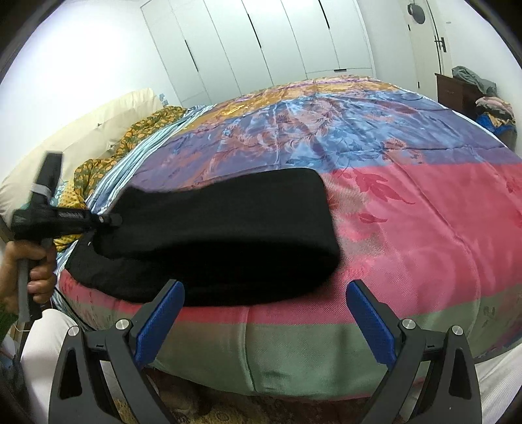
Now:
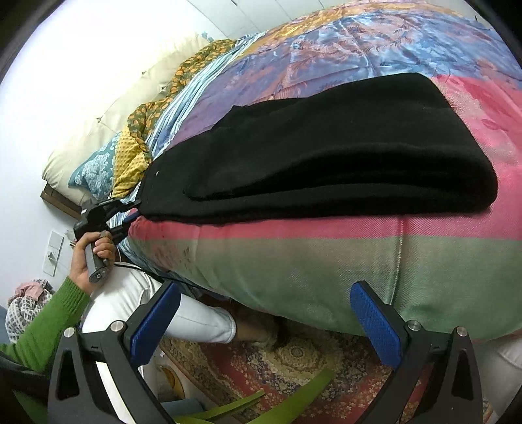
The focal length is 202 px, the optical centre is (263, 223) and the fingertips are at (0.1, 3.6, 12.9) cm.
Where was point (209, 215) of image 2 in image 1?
[121, 289]
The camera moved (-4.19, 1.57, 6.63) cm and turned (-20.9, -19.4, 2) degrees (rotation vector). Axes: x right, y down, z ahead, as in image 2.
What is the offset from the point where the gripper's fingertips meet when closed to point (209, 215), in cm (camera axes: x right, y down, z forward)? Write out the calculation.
Same point in image 1: (121, 289)
Lens distortion: too large to triangulate
Depth by eye: about 22.7 cm
Right of the camera: about -6.2 cm
Down from the camera: about -1.0 cm
Offset = (right, down, depth) - fingertips = (-6.2, -1.0, 22.7) - (0.1, 3.6, 12.9) = (-6.3, -4.6, 9.8) cm
If I closed now, would that point be between the fingertips? no
